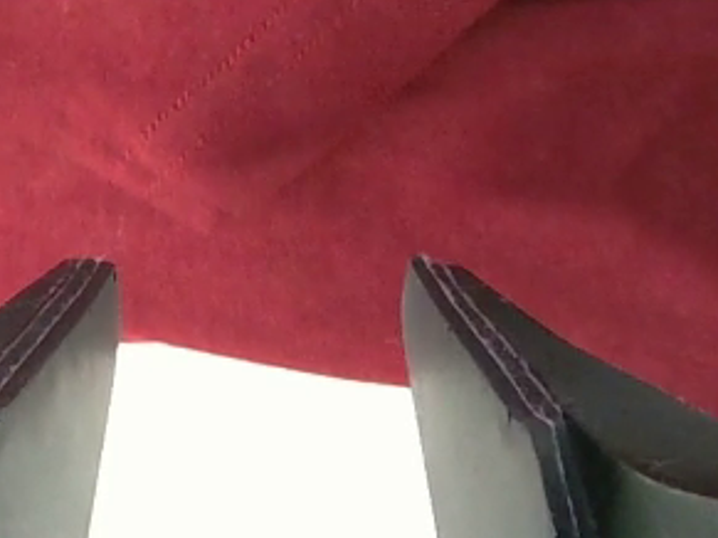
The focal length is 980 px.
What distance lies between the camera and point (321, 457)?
0.226m

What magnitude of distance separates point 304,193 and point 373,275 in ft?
0.066

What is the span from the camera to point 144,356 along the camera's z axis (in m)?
0.224

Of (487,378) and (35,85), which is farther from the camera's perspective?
(35,85)

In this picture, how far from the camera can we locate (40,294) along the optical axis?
0.121m

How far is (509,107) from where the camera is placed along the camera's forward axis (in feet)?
0.508

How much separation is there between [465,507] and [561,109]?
0.066m

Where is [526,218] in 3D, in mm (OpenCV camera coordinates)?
(28, -9, 167)

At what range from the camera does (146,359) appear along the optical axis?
8.82 inches

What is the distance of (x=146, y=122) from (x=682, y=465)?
12.9 centimetres

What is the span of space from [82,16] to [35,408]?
0.093 meters

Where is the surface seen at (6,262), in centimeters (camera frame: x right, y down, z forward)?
(-8.1, -0.1, 21.8)

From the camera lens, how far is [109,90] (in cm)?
17.8

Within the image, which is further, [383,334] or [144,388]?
[144,388]

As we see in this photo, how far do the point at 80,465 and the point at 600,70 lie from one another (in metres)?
0.093

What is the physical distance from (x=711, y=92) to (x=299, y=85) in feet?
0.212

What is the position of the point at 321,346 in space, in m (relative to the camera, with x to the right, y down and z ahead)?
(-0.008, 0.015, 0.198)

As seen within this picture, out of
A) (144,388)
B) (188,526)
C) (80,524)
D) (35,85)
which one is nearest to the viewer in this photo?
(80,524)

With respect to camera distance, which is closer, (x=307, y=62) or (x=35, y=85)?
(x=307, y=62)

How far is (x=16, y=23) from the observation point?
0.174m

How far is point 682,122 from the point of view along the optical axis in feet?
0.485

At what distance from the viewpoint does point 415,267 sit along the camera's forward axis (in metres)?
0.162

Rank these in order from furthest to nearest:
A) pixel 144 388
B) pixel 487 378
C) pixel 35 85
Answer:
pixel 144 388
pixel 35 85
pixel 487 378
